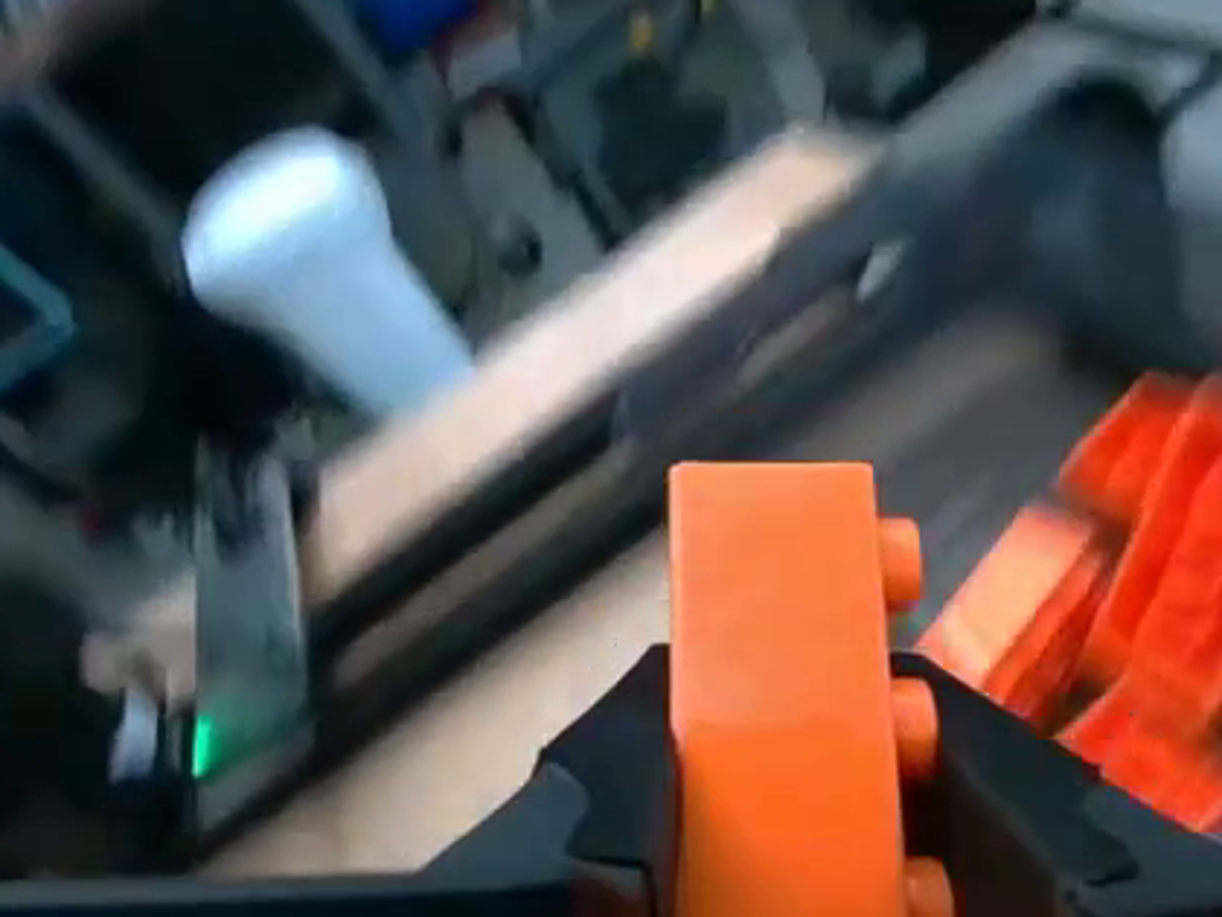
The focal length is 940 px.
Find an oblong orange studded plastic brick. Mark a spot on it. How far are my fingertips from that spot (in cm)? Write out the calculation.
Where the fingertips would meet: at (807, 681), depth ~ 10.9 cm
Oblong orange studded plastic brick: at (789, 895), depth ~ 7.8 cm
Ahead = object depth - fingertip depth = 7.8 - 10.9 = -3.1 cm
Right of the fingertips ~ -0.4 cm
Down from the fingertips ~ 1.3 cm
Distance = sqrt(ahead**2 + right**2 + down**2) = sqrt((-3.1)**2 + (-0.4)**2 + 1.3**2) = 3.4 cm
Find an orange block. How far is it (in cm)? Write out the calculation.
Pixel: (1005, 636)
Edges: (974, 568), (1081, 639)
Size in the image = sqrt((1081 - 974)**2 + (639 - 568)**2) = 128 px
True size ~ 3.0 cm
Distance from the camera = focal length * true size / size in the image = 940 * 3.0 / 128 = 22.0 cm
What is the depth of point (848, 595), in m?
0.089
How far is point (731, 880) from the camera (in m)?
0.078
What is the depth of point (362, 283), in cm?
171.3
